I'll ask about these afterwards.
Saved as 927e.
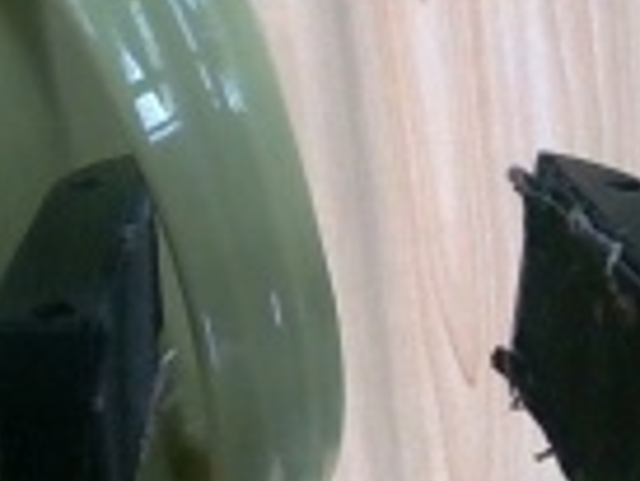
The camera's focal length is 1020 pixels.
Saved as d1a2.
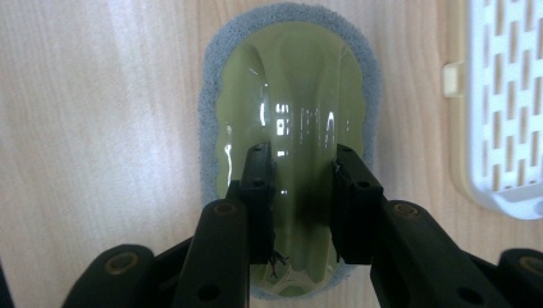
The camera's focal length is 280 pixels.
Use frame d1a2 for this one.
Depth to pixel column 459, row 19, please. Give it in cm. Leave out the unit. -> 15.2
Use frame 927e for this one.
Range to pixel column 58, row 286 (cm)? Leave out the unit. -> 7.8
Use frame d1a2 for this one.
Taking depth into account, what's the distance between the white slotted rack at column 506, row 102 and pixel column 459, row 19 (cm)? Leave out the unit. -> 5.6
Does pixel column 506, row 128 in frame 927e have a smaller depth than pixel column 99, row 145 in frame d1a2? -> No
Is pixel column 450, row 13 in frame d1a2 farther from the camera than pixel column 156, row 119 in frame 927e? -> Yes
